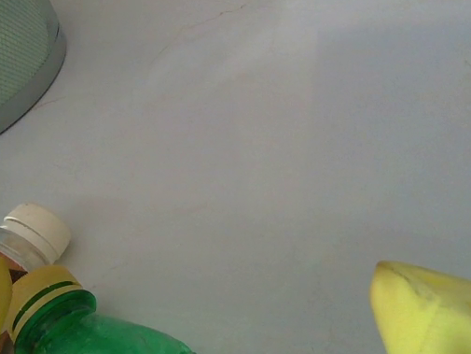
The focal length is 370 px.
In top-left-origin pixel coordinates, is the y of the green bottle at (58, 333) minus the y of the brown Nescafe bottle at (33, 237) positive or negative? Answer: positive
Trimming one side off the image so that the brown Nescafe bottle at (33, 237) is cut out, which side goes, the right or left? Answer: left
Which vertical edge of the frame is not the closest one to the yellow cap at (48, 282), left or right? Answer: right
